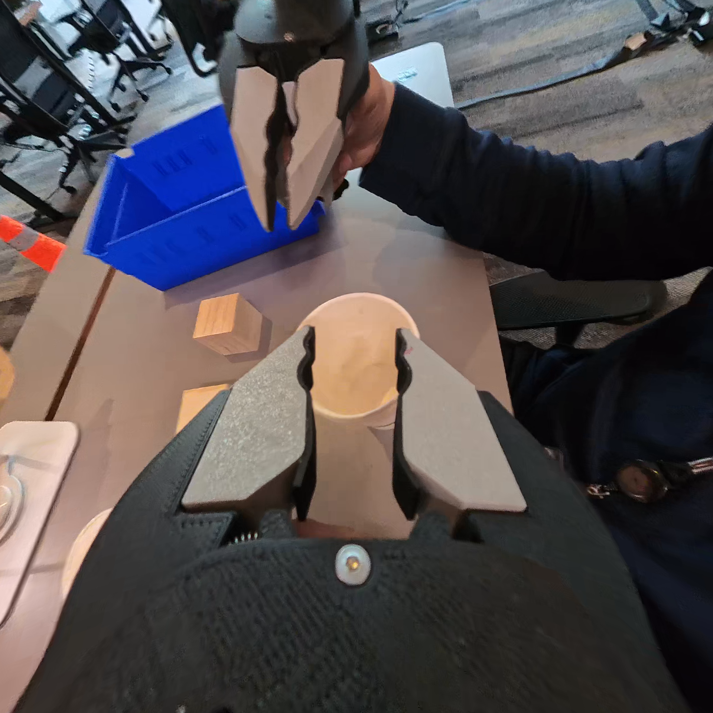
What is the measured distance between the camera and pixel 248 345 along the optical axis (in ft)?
1.166

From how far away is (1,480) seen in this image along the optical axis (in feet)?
1.256

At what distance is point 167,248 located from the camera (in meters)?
0.382

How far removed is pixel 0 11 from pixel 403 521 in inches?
134.80

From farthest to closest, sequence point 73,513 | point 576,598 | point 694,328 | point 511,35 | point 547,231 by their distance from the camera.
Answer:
point 511,35 > point 73,513 > point 547,231 > point 694,328 > point 576,598

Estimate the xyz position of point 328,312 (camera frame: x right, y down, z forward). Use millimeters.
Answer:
(-20, -31, 213)

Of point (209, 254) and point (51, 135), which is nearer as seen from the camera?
point (209, 254)

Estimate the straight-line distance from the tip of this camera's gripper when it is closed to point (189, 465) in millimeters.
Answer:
99

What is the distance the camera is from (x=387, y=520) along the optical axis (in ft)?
0.843

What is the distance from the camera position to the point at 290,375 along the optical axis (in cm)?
9.9

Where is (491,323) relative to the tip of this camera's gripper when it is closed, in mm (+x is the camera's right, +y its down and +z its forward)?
(136, -19, 148)

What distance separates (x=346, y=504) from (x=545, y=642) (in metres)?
0.249

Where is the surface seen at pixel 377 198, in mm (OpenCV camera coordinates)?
(29, -220, 416)

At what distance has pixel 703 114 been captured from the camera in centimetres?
119.2

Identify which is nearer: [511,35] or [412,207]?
[412,207]

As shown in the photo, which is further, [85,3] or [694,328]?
[85,3]

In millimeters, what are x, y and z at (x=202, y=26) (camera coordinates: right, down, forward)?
(-759, -1625, 1472)

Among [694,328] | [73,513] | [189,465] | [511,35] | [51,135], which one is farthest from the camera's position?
[51,135]

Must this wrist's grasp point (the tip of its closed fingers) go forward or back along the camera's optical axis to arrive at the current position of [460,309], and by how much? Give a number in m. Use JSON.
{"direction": "forward", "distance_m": 0.163}

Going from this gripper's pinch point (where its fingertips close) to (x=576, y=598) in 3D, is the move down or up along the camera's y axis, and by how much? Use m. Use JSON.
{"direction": "down", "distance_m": 0.054}

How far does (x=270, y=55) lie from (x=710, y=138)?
1.051 ft

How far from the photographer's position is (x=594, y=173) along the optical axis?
11.32 inches

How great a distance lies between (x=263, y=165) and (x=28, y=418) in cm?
53.5

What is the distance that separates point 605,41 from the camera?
1.507m

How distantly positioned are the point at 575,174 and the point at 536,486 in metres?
0.348

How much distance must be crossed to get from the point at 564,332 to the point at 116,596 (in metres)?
0.635

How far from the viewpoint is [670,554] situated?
0.212 m
